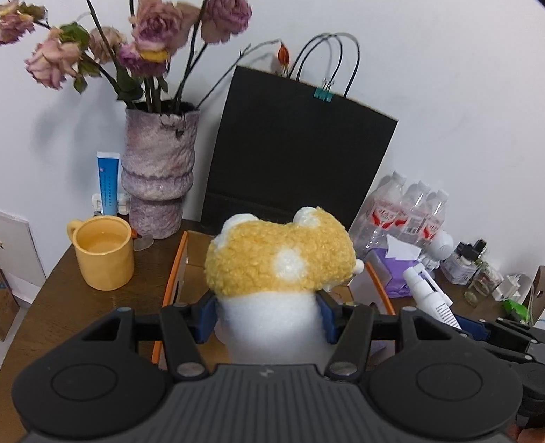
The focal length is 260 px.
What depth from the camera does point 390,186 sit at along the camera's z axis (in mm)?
504

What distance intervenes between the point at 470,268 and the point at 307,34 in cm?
74.1

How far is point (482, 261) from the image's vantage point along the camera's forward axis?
0.62m

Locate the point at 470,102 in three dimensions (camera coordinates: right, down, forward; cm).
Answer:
(45.5, -27.8, 42.5)

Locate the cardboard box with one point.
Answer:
(179,270)

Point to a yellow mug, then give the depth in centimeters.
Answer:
(104, 253), 29.7 centimeters

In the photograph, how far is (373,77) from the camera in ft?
1.36

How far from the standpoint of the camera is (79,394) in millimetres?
38

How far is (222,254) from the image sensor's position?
0.12m

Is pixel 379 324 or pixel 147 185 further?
pixel 147 185

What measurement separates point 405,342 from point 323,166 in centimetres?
34.1

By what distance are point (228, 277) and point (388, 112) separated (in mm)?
485

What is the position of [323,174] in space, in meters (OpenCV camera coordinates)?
(0.078, -0.073, 0.392)

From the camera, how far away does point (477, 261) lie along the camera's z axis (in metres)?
0.62

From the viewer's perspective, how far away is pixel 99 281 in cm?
31.7

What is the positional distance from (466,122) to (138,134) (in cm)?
66.8

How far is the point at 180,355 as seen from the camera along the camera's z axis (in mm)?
64

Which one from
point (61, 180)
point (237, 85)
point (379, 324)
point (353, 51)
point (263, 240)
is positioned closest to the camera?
point (379, 324)

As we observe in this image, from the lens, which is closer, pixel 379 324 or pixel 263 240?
pixel 379 324
